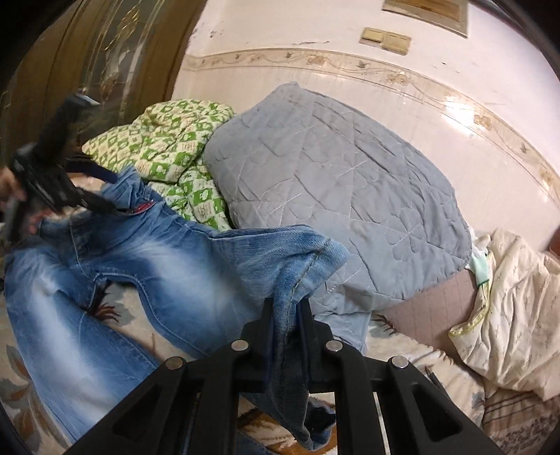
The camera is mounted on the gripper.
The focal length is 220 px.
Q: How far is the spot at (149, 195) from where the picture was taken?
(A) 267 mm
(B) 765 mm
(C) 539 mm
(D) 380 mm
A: (D) 380 mm
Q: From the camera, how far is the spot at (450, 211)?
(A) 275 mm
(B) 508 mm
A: (A) 275 mm
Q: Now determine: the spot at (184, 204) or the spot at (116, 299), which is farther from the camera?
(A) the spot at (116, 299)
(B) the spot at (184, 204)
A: (B) the spot at (184, 204)
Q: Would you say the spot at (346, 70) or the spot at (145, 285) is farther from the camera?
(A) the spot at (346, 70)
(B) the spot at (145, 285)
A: (A) the spot at (346, 70)
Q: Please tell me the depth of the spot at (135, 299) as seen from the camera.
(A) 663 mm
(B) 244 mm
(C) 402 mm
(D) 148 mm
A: (B) 244 mm
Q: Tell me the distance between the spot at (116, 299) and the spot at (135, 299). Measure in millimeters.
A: 32 mm.
